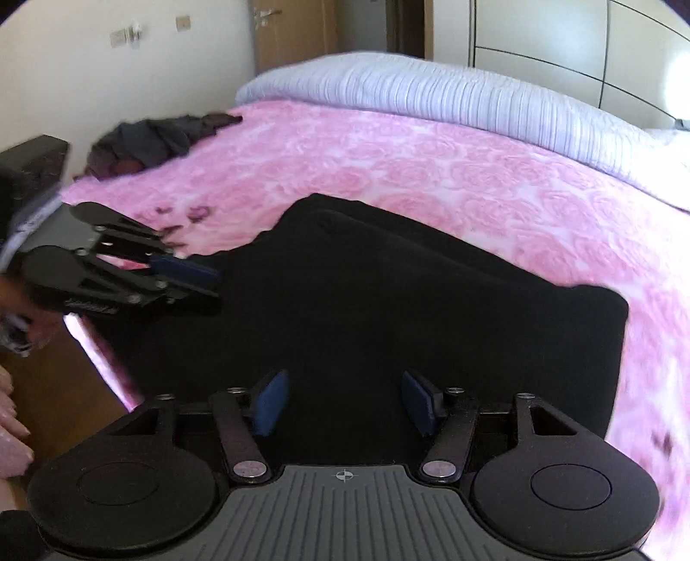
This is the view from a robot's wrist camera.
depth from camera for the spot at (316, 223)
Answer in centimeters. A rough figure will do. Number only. 31
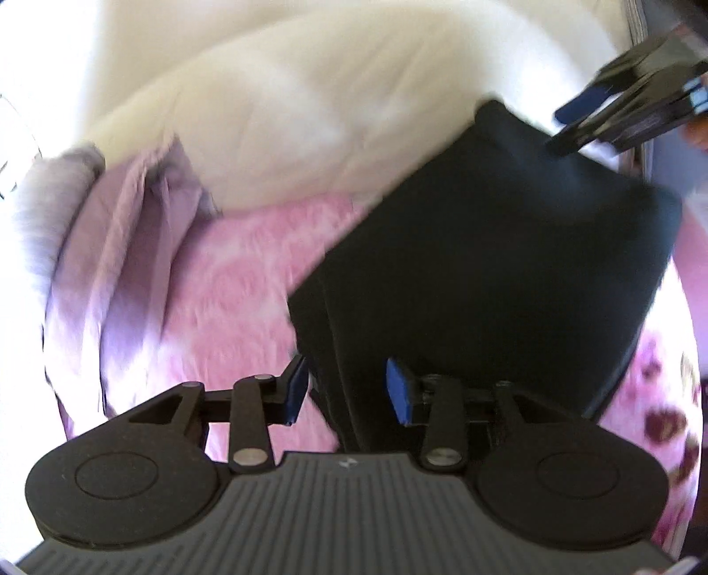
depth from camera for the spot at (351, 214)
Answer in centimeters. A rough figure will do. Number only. 49
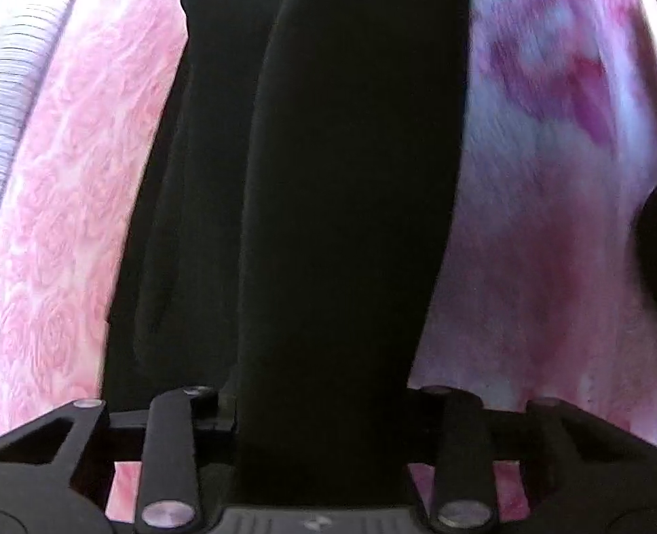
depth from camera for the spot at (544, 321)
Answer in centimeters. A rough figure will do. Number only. 17
